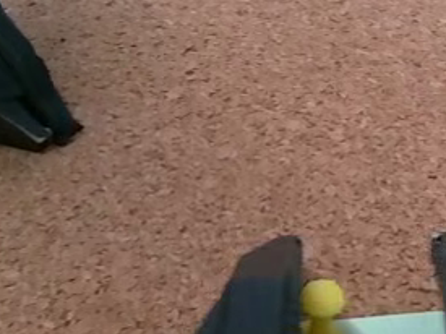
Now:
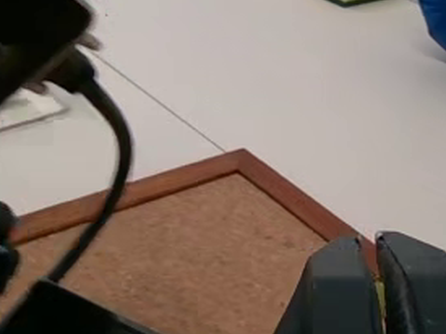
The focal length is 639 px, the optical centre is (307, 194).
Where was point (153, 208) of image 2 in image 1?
out of view
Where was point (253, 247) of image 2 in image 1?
out of view
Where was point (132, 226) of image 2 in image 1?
out of view
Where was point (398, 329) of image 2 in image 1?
on the gripper
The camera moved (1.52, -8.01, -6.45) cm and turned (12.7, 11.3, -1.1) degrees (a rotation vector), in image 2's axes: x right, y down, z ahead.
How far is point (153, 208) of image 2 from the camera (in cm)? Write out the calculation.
Same point in image 1: out of view, so can't triangulate
Estimated depth ≈ 33.7 cm
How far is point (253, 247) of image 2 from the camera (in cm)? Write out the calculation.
Same point in image 1: out of view, so can't triangulate
Estimated depth ≈ 32.0 cm
